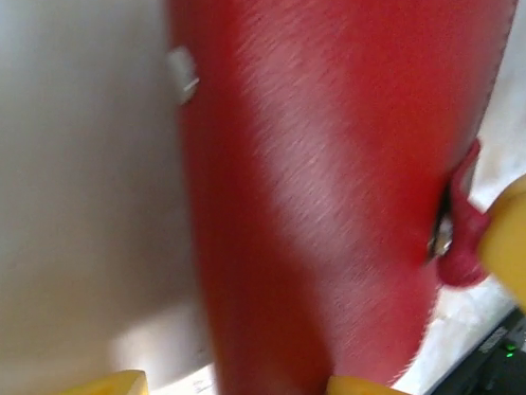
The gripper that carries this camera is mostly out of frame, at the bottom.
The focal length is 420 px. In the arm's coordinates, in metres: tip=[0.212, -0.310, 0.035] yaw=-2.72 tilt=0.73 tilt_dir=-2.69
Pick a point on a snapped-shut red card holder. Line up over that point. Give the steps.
Snapped-shut red card holder: at (294, 291)
Going straight down, the gripper lands at: (227, 384)
Error right in the image ≈ 0.013 m
Error up in the image ≈ 0.022 m
Image right, in the arm's axes = (cos(yaw), sin(yaw)) = (cos(-2.72), sin(-2.72)) = (-0.912, -0.409)
Image up, in the arm's axes = (-sin(yaw), cos(yaw)) = (0.409, -0.912)
Move = error right × image right + error up × image up = 0.013 × (-0.912, -0.409) + 0.022 × (0.409, -0.912) = (-0.003, -0.025) m
New position = tip + move = (0.212, -0.310) + (-0.003, -0.025) = (0.209, -0.335) m
Length of the move = √((-0.003)² + (-0.025)²) = 0.025 m
Lined up before moving (within 0.02 m)? 0.025 ≥ 0.02, so no
